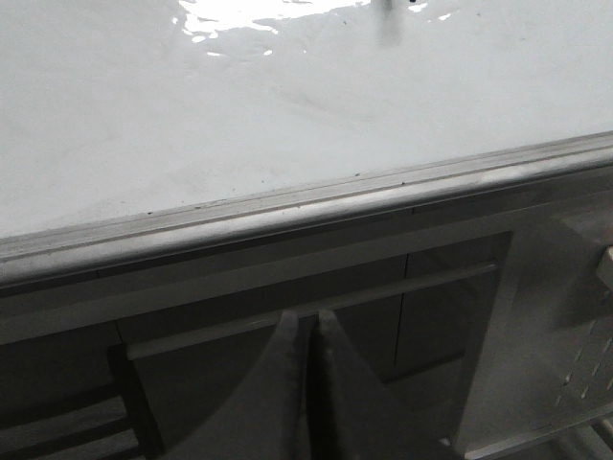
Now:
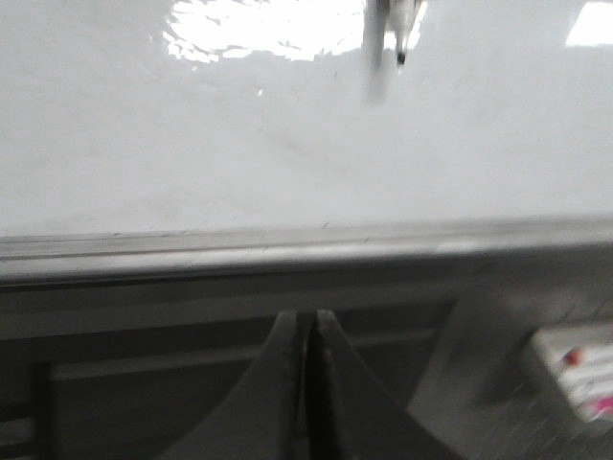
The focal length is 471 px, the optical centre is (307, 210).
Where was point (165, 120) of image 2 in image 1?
[178, 94]
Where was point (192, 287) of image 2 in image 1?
[232, 256]
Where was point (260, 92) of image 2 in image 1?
[268, 52]
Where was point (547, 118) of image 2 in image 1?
[582, 26]
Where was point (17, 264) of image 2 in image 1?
[61, 254]
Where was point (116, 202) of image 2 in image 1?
[144, 182]
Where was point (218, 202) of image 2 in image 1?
[245, 168]
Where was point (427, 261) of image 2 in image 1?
[471, 197]
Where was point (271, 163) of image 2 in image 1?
[292, 120]
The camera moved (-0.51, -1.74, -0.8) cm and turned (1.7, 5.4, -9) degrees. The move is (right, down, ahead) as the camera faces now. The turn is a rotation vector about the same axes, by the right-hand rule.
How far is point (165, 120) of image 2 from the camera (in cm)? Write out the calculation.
Match in image 1: (178, 94)
Lens distortion: small
Without the rotation = (178, 94) rotated by (-1.7, -5.4, 9) degrees = (150, 83)
Shift in y = 83 − 120 = -37 px
Pixels from centre = 83 − 210 = -127 px
Depth = (focal length × move down − pixels from centre × move ahead) / shift = (471 × (-1.74) − (-127) × (-0.8)) / (-37) = (-819.54 − 101.6) / (-37) = -921.14 / (-37) = 24.9 cm
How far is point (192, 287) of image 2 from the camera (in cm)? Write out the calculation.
Match in image 1: (232, 256)
Lens distortion: small
Without the rotation = (232, 256) rotated by (-1.7, -5.4, 9) degrees = (178, 255)
Shift in y = 255 − 287 = -32 px
Pixels from centre = 255 − 210 = 45 px
Depth = (focal length × move down − pixels from centre × move ahead) / shift = (471 × (-1.74) − 45 × (-0.8)) / (-32) = (-819.54 − (-36)) / (-32) = -783.54 / (-32) = 24.5 cm
